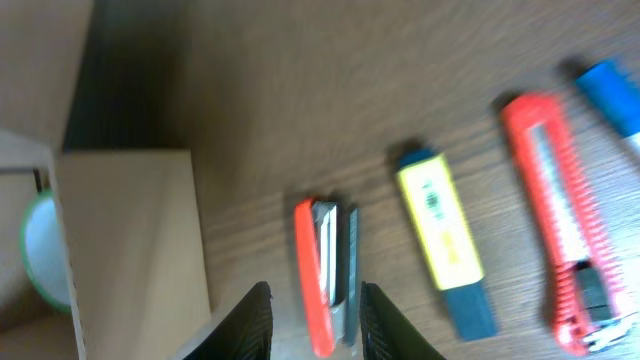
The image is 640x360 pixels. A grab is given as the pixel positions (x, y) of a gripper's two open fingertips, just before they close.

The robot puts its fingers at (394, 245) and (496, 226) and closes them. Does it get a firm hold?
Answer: Yes

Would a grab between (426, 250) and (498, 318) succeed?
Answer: No

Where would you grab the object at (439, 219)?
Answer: [[407, 250], [486, 229]]

